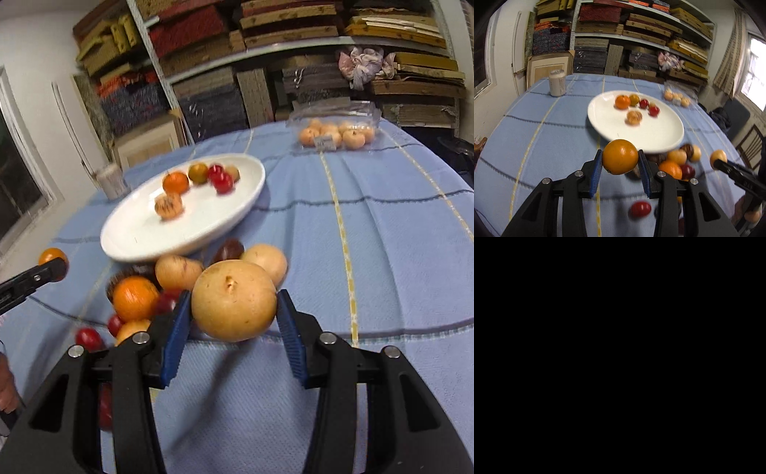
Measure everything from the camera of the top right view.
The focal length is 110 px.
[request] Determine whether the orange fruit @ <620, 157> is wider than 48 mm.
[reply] No
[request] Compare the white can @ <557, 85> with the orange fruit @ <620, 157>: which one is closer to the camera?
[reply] Should be the orange fruit.
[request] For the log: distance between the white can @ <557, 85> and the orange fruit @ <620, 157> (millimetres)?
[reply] Straight line: 352 mm.
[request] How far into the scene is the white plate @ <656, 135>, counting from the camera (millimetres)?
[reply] 271 mm from the camera.
